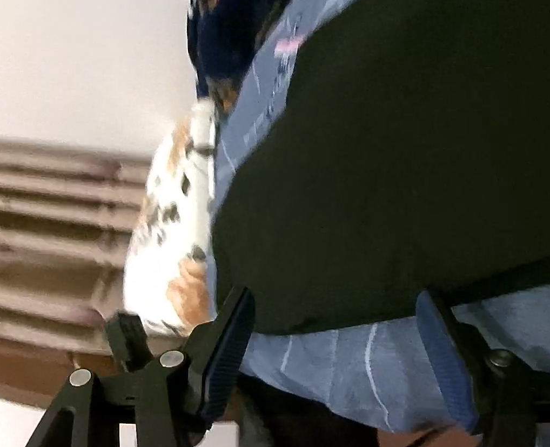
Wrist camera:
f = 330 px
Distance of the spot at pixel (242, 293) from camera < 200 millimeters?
yes
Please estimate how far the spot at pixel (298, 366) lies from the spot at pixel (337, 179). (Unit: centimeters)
Looks like 15.4 centimeters.
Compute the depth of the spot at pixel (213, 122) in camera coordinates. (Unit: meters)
About 0.816 meters from the camera.
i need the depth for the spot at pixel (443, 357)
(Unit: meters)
I'd estimate 0.081 meters.
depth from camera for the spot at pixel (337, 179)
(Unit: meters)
That's 0.201 meters.
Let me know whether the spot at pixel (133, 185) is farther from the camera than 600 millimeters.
yes
